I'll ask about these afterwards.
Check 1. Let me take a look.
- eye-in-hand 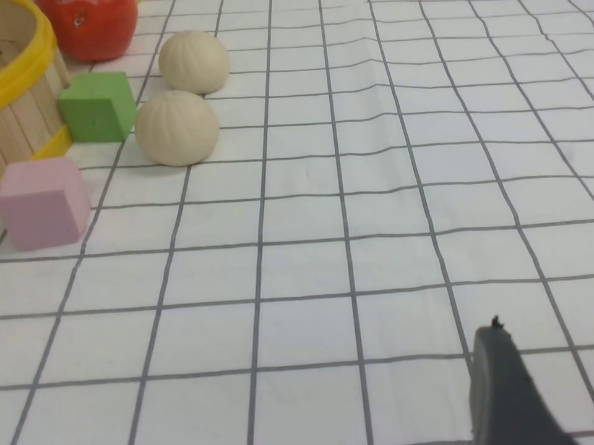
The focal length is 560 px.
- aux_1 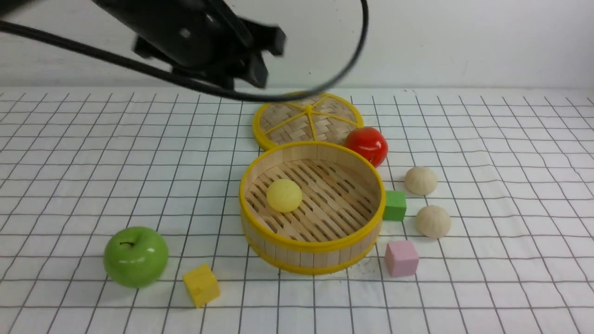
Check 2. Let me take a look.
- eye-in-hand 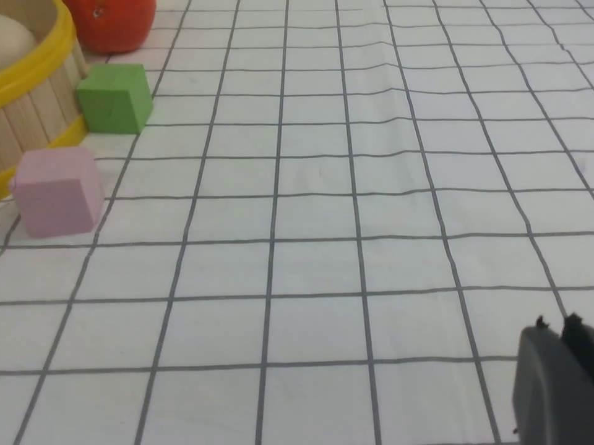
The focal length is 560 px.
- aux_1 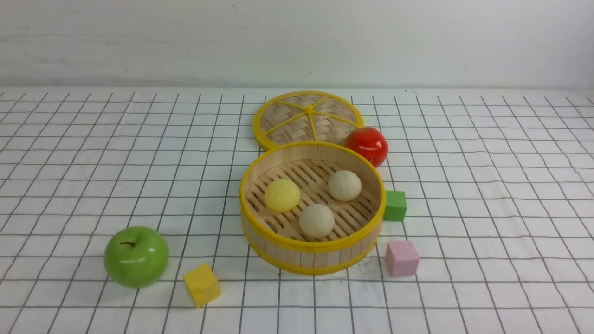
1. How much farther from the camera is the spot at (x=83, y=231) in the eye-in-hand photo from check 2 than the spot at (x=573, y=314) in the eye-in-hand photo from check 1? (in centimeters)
6.8 centimeters
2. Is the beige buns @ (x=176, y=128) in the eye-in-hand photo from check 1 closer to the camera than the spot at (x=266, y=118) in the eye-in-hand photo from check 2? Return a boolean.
True
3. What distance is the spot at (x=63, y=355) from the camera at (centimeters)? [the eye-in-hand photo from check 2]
Roughly 26.0 centimeters
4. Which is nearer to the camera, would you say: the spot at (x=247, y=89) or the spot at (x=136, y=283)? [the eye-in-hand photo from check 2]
The spot at (x=136, y=283)
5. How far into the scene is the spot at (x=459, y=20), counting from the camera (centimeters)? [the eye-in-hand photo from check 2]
Roughly 52.3 centimeters
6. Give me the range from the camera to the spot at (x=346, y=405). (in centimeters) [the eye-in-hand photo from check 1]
Roughly 23.1 centimeters
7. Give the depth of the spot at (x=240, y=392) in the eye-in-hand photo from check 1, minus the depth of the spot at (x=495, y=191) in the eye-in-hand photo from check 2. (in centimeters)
-9.1 centimeters
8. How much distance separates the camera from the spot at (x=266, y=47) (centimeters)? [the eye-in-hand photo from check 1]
Roughly 49.2 centimeters
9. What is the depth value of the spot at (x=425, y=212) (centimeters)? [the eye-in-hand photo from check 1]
Roughly 31.7 centimeters
